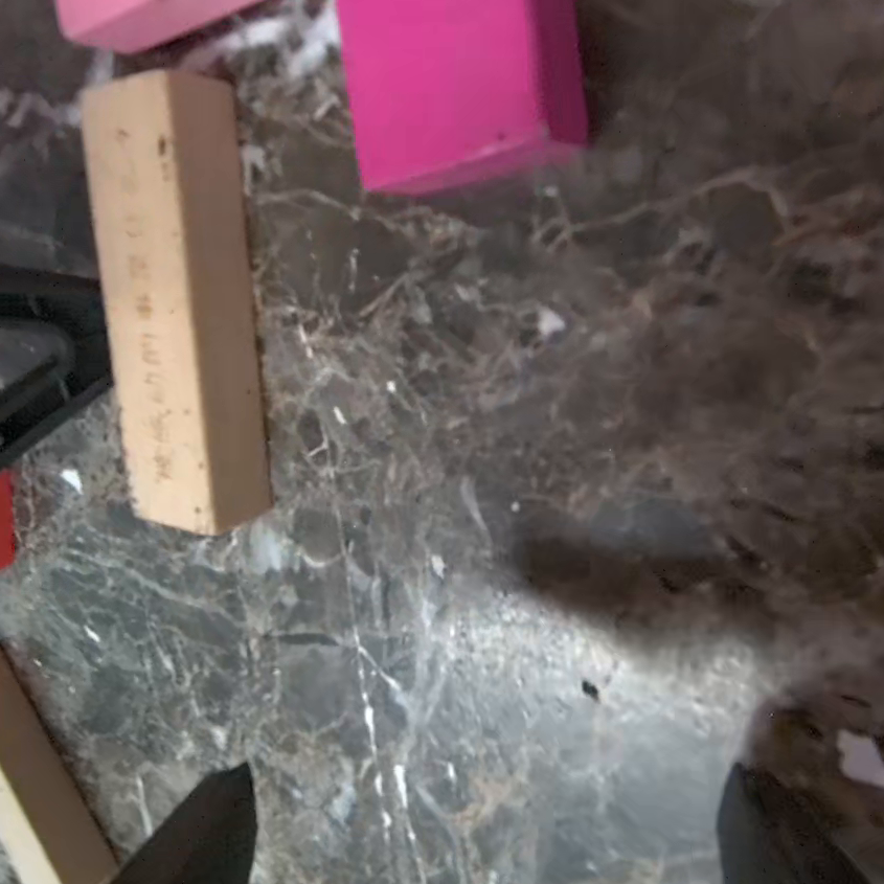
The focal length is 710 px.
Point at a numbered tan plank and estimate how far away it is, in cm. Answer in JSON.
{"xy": [165, 173], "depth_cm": 11.8}
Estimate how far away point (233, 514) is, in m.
0.132
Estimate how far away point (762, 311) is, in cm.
8.7
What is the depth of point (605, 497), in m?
0.103
